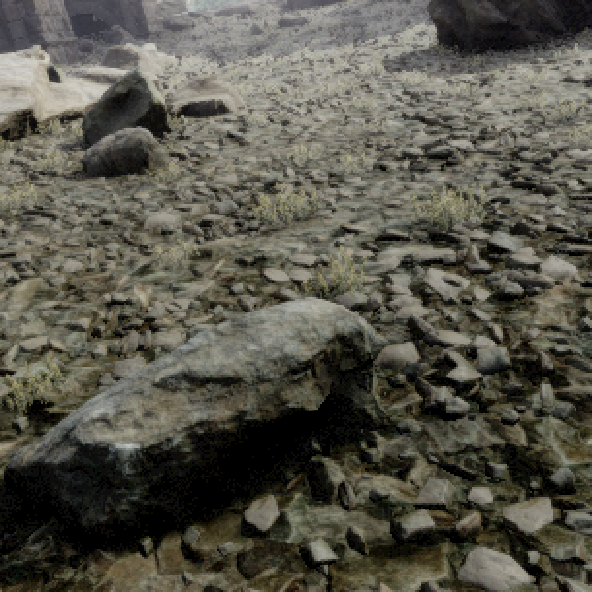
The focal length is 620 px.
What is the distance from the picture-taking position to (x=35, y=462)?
1994 millimetres

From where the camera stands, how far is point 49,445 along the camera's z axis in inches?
79.7

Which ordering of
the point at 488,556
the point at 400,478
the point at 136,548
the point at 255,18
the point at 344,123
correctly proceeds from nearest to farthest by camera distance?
1. the point at 488,556
2. the point at 136,548
3. the point at 400,478
4. the point at 344,123
5. the point at 255,18

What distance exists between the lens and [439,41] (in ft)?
43.9

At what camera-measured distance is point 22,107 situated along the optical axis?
800cm

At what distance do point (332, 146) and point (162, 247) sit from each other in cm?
297

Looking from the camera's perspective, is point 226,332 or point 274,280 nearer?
point 226,332

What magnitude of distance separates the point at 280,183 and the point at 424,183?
49.0 inches

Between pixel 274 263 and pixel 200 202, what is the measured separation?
1631 mm

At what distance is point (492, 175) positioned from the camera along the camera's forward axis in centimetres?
503

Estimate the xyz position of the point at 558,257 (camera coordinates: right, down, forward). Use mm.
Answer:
(1410, -225, 3436)

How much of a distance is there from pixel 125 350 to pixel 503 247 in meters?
2.12

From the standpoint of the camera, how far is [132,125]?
7.47 metres

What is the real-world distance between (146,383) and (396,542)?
892 millimetres

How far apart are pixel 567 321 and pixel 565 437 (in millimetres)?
825

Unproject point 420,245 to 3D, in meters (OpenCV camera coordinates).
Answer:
(0.75, -0.33, 3.84)

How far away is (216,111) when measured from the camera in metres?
9.21

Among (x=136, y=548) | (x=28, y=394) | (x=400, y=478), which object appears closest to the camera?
(x=136, y=548)

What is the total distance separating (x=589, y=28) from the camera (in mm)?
11683

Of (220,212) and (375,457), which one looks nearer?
(375,457)

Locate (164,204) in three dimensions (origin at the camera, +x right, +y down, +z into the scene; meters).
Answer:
(-1.12, -0.79, 5.14)

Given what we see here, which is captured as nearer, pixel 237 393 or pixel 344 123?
pixel 237 393

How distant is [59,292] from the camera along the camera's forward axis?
12.1ft
